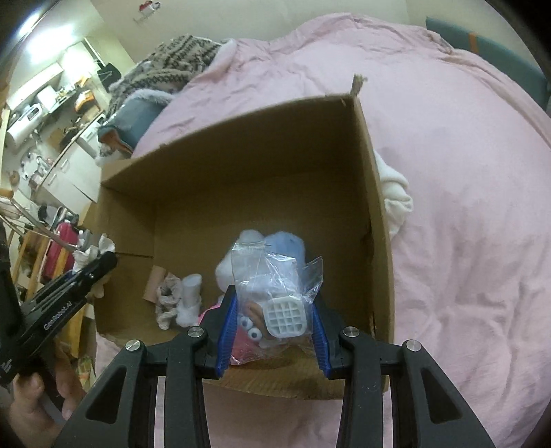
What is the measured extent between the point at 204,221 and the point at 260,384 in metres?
0.192

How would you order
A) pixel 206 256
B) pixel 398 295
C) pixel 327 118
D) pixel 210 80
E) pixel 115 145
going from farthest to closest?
pixel 210 80, pixel 115 145, pixel 206 256, pixel 398 295, pixel 327 118

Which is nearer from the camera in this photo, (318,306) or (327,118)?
(318,306)

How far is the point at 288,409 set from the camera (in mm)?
149

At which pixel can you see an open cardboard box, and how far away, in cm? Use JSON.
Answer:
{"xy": [261, 161], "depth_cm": 19.1}

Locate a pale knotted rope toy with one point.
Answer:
(169,299)

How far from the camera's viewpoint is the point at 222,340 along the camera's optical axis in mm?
78

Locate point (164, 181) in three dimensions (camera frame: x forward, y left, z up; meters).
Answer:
(0.211, 0.124, 0.065)

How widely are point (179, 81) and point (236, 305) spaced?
779 millimetres

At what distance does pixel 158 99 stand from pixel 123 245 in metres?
0.553

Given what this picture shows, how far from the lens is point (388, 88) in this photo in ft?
1.150

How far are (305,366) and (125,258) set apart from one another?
9.47 inches

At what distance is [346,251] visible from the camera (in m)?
0.192

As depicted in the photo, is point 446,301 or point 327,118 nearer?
point 327,118

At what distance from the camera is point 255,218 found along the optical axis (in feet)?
0.745

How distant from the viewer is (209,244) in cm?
24.1

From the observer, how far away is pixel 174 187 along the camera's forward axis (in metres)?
0.232

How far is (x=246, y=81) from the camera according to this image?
22.52 inches

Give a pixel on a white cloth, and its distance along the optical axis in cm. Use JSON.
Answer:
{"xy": [395, 196], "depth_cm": 18.9}

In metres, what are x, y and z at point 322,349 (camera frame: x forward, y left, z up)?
(0.075, -0.019, -0.044)
